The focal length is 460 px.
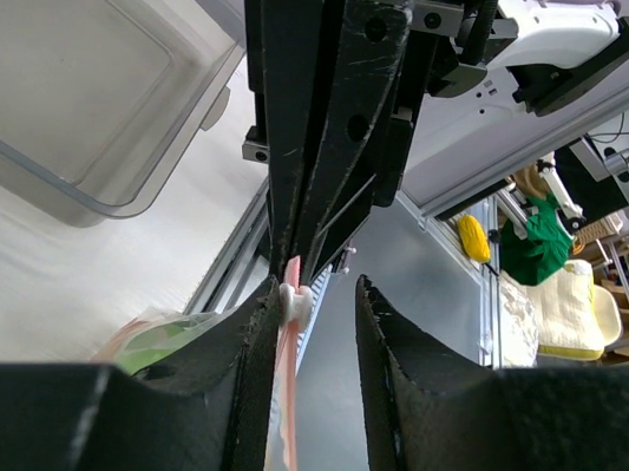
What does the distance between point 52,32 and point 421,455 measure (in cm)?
61.8

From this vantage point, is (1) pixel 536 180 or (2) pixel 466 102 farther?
(1) pixel 536 180

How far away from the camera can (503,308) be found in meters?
1.047

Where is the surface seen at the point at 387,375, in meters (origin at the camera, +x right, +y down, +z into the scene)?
(0.013, 0.025, 0.081)

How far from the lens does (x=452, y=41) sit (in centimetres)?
26.3

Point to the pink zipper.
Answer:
(288,380)

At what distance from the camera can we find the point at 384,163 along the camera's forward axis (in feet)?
0.685

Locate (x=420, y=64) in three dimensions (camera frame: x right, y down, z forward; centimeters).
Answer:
(4.4, -7.1, 18.9)

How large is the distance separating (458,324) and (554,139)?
0.376m

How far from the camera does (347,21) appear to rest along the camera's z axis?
0.496 ft

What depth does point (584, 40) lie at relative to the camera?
391 mm

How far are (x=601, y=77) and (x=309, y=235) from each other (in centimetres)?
43.4

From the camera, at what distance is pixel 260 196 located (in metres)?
0.646

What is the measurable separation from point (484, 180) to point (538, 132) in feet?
0.420

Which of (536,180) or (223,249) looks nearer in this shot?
(223,249)

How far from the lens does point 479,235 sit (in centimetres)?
102.2

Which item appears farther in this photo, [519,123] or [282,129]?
[519,123]

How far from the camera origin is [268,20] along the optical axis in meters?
0.156
